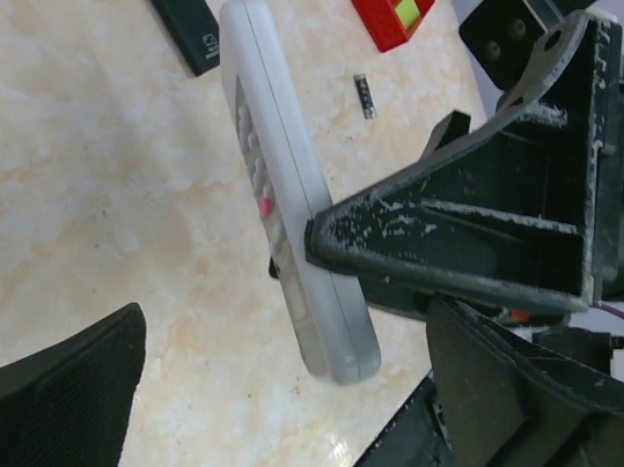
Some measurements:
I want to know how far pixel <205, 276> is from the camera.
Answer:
about 0.331 metres
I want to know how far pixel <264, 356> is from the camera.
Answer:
about 0.359 metres
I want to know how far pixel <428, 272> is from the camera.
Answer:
about 0.146 metres
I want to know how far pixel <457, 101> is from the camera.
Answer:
about 0.643 metres
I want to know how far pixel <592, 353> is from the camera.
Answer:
about 0.455 metres
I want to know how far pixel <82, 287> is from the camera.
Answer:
about 0.271 metres
